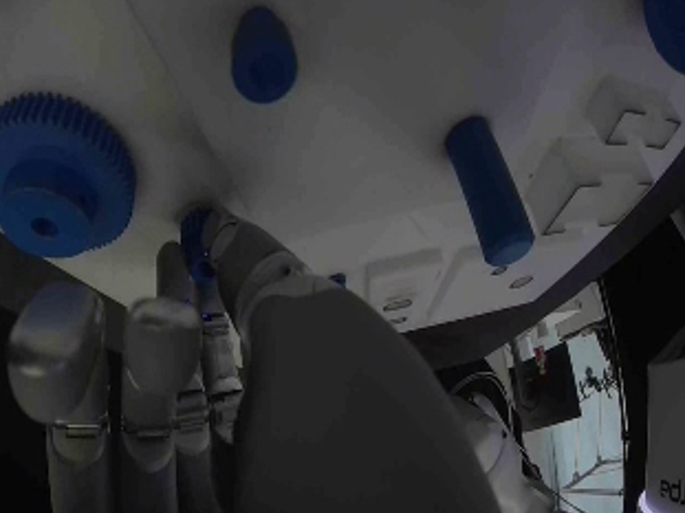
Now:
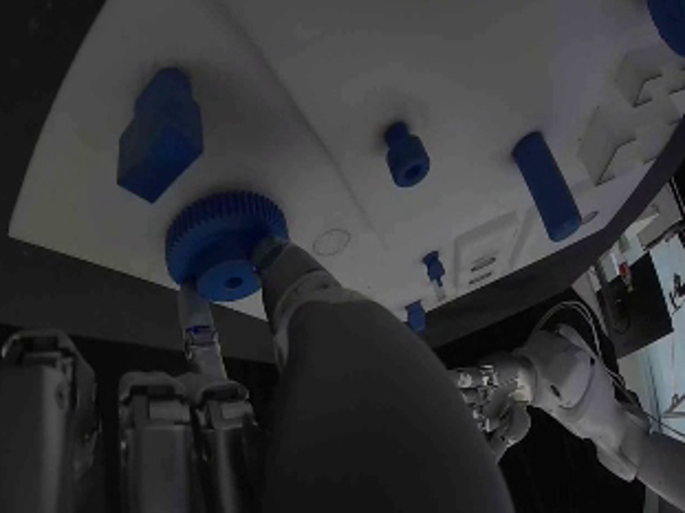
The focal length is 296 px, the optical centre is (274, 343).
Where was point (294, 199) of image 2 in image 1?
[135, 132]
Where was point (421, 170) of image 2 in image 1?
[282, 72]
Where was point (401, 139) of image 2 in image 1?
[257, 21]
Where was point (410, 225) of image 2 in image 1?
[296, 213]
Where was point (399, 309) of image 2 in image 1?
hidden
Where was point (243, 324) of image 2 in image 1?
[103, 305]
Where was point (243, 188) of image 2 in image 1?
[66, 98]
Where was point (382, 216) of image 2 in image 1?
[250, 182]
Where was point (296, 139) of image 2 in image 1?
[130, 32]
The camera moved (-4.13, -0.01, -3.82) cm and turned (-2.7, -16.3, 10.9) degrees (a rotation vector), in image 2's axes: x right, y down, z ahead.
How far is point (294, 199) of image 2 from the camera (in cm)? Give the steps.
Same point in image 1: (135, 132)
Lens distortion: too large to triangulate
Depth by eye ≈ 13.1 cm
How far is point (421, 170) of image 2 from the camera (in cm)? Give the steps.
Same point in image 1: (282, 72)
Lens distortion: too large to triangulate
Depth by eye ≈ 8.3 cm
